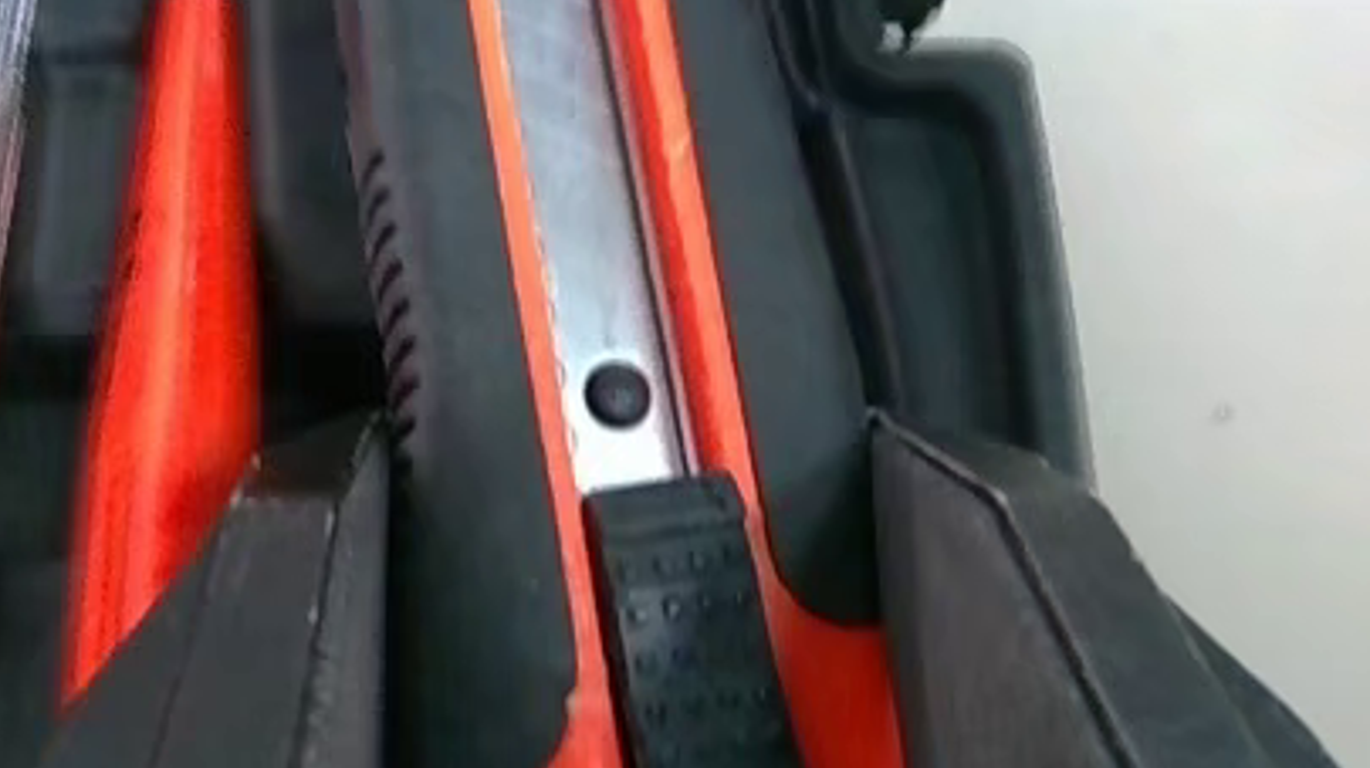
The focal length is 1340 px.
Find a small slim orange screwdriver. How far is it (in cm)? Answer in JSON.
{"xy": [170, 424], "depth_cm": 10.0}
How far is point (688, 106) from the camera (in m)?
0.11
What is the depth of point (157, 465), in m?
0.10
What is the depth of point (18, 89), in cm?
11.6
